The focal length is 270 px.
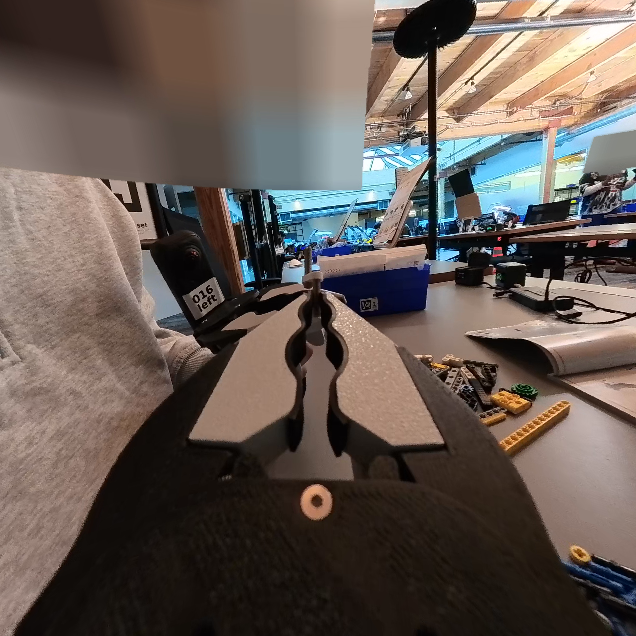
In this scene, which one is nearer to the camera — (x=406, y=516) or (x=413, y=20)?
(x=406, y=516)

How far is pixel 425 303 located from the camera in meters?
0.606

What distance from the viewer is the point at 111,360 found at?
0.220 meters

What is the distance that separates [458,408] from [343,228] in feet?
8.460

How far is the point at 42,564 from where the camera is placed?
12.5cm

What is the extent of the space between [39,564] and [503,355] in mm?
454

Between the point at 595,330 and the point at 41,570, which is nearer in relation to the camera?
the point at 41,570

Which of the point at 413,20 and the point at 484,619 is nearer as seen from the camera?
the point at 484,619

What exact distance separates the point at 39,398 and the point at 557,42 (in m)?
6.371

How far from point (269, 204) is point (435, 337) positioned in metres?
1.605

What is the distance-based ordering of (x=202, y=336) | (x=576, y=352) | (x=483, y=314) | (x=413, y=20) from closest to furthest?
(x=202, y=336) < (x=576, y=352) < (x=483, y=314) < (x=413, y=20)

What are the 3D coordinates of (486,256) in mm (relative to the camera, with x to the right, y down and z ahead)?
(486, -177, 770)

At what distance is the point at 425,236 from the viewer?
166.13 inches

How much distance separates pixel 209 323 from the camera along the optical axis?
0.246m

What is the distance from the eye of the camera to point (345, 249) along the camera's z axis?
211.2 cm

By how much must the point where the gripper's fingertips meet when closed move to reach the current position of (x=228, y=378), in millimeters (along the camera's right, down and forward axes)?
(-27, 33, -72)

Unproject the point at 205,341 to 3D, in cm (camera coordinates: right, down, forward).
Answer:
(-9.4, 1.9, 22.2)

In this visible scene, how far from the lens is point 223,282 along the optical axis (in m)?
1.431

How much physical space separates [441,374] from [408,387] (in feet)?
0.893

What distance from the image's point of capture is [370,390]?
0.078 metres

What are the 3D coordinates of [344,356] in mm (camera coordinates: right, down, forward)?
(9, 13, 92)

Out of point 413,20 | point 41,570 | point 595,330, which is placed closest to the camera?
point 41,570

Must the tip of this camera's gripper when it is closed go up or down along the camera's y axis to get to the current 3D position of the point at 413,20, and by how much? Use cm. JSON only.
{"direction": "up", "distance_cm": 146.7}

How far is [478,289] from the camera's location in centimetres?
72.6

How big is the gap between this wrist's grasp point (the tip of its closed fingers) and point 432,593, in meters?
0.127

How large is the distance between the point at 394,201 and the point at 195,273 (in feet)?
4.760

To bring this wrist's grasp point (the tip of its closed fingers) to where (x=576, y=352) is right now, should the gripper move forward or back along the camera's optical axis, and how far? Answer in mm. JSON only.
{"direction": "forward", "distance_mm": 138}
